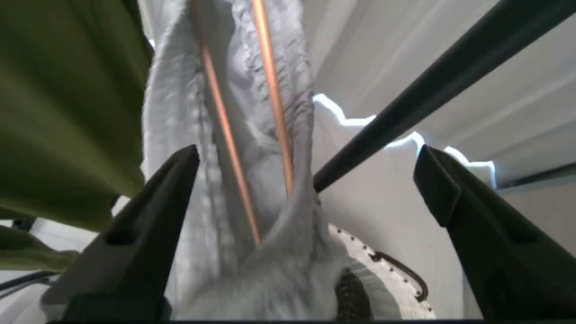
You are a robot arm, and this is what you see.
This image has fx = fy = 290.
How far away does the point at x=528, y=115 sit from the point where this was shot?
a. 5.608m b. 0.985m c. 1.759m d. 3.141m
b
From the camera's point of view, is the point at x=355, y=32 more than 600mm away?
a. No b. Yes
b
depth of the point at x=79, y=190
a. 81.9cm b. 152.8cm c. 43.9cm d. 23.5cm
c
